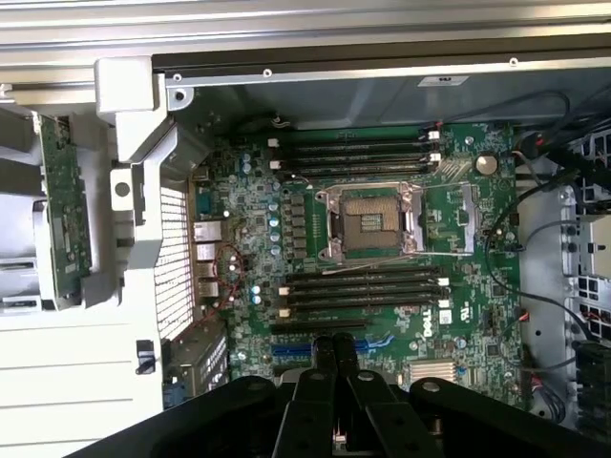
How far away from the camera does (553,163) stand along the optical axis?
1.173 ft

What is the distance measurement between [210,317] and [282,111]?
198 mm

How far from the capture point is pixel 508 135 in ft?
1.16

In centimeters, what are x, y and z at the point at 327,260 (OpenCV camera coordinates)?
(2.2, 2.6, 35.7)

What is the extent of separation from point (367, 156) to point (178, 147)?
185 mm

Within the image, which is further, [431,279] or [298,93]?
[431,279]

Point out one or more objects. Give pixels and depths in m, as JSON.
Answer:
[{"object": "processor socket", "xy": [373, 221], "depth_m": 0.356}, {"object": "ram", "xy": [65, 205], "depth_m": 0.318}, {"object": "green motherboard", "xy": [467, 286], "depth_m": 0.359}]

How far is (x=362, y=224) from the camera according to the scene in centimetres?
35.6

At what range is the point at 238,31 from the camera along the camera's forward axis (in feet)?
1.21

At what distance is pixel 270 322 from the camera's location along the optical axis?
0.36m

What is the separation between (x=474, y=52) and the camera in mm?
204

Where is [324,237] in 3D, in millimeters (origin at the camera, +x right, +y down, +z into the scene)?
(18, 4, 358)

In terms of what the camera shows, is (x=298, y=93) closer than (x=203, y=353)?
Yes

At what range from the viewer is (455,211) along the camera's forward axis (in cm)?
35.8

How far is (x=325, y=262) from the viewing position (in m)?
0.36

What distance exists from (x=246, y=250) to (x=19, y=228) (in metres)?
0.23

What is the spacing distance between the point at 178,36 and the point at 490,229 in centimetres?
35.7

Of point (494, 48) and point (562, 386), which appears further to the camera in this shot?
point (562, 386)
